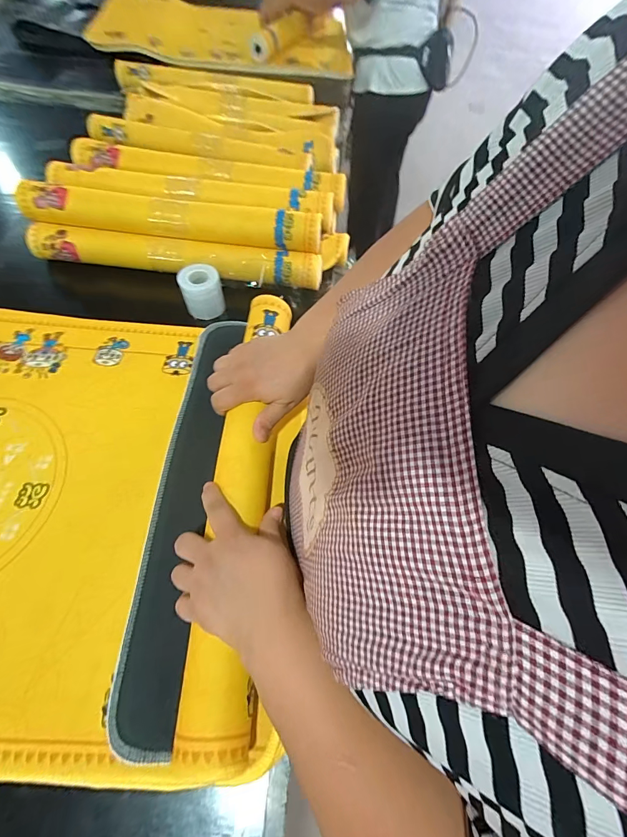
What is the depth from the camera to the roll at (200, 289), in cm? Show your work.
Edges: (200, 263), (200, 321)
Physical size across the view ≈ 9.8 cm
Apparent size = 321 − 263 = 58 px
Focal length ≈ 360 px
Depth = focal length × physical size / apparent size = 360 × 9.8 / 58 = 60.8 cm
